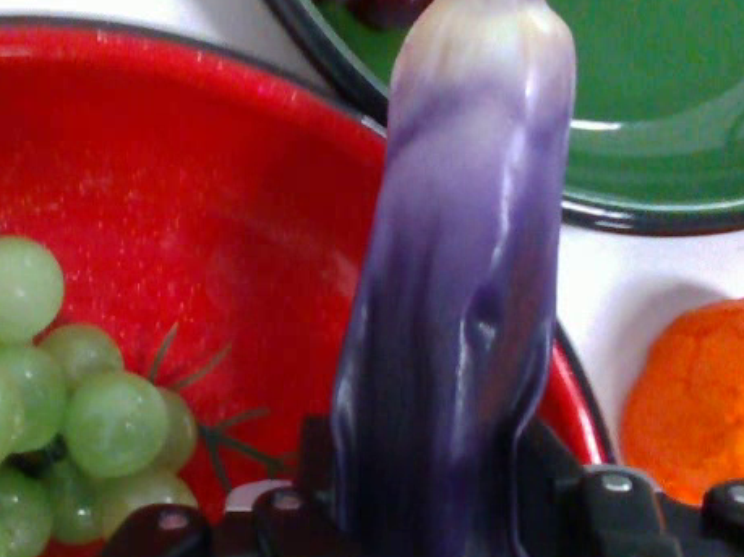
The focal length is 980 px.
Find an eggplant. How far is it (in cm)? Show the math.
Location: (443, 368)
Endpoints: (362, 276), (554, 290)
Size in the image = √((554 − 362)² + (290 − 276)²) = 193 px
Physical size ≈ 3.2 cm
Distance = focal length × physical size / size in the image = 980 × 3.2 / 193 = 16.2 cm
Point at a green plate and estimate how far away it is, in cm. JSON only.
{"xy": [673, 130], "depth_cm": 24.9}
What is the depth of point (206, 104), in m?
0.21
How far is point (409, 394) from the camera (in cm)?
16.7
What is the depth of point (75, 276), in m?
0.23
